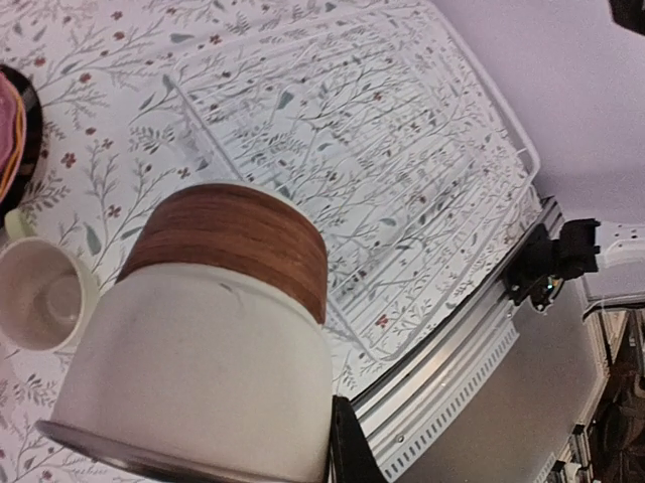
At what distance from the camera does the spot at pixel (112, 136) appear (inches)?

about 12.2 inches

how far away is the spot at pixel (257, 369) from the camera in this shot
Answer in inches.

about 2.5 inches

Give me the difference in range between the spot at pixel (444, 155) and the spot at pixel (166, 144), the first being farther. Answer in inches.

about 6.8 inches

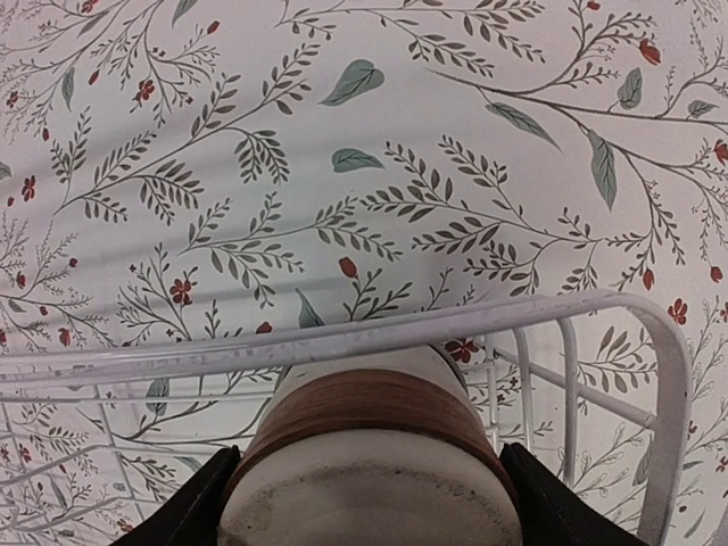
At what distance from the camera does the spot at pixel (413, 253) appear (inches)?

about 6.7 inches

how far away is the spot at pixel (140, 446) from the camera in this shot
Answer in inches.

about 7.3 inches

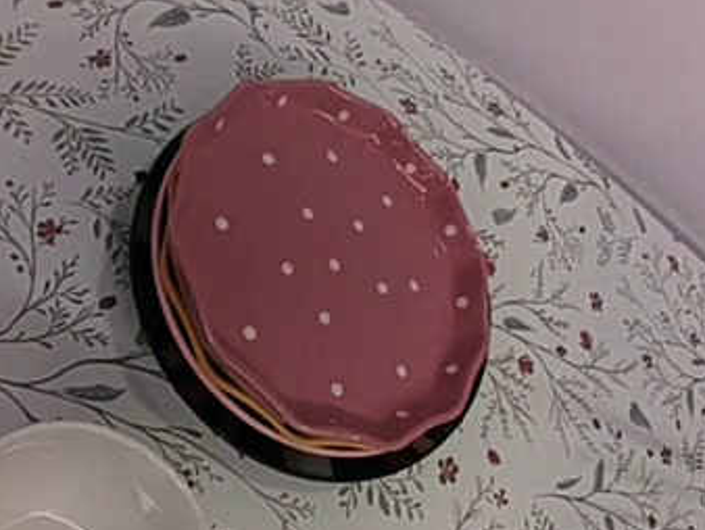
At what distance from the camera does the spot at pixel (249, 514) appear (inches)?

about 13.3 inches

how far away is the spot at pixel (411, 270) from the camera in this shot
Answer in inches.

about 15.4 inches

